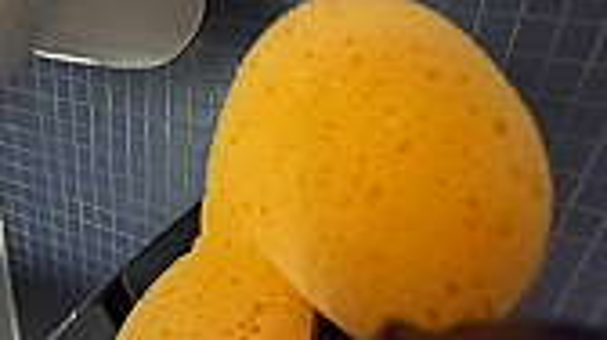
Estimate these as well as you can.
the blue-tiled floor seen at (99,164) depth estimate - 76 centimeters.
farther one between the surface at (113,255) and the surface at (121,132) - The surface at (113,255).
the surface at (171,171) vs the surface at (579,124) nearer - The surface at (579,124).
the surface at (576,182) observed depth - 48 centimeters.
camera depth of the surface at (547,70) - 45 centimeters.
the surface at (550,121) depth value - 47 centimeters.
